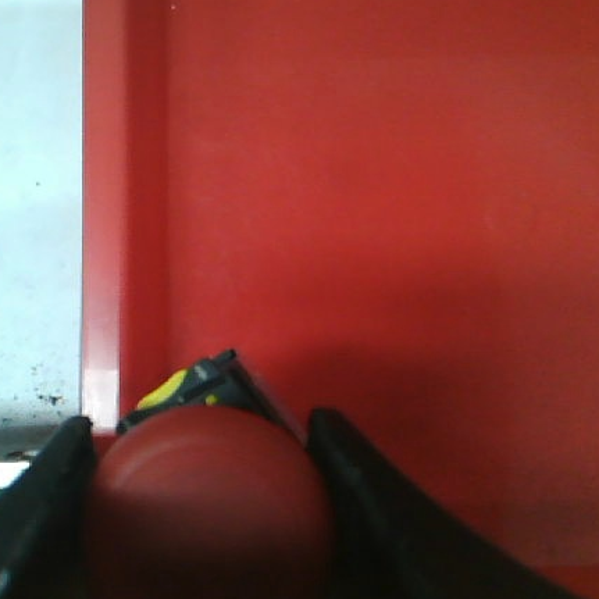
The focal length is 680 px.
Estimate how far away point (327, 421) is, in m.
0.108
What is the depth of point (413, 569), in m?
0.070
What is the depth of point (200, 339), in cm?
22.6
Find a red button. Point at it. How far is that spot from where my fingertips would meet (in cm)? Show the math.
Where the fingertips would meet: pixel (216, 467), depth ≈ 11.7 cm
Red button: pixel (210, 526), depth ≈ 8.7 cm
Ahead = object depth − fingertip depth = 8.7 − 11.7 = -3.0 cm
Right of the fingertips ≈ -0.1 cm
Down from the fingertips ≈ -0.1 cm
Straight-line distance = √(ahead² + right² + down²) = √((-3.0)² + (-0.1)² + (-0.1)²) = 3.0 cm
